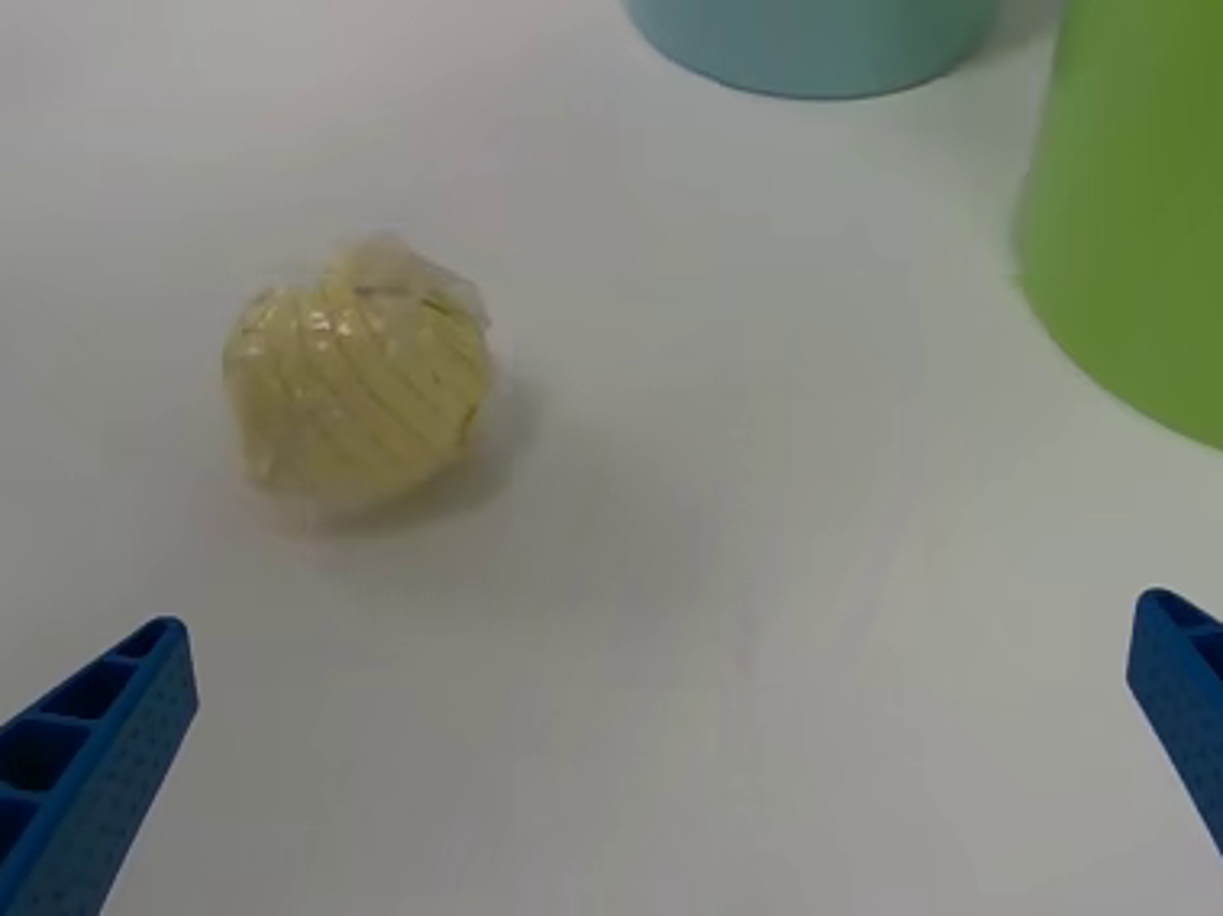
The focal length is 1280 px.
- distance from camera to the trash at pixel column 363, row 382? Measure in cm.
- 31.0 cm
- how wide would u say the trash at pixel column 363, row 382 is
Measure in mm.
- 66 mm
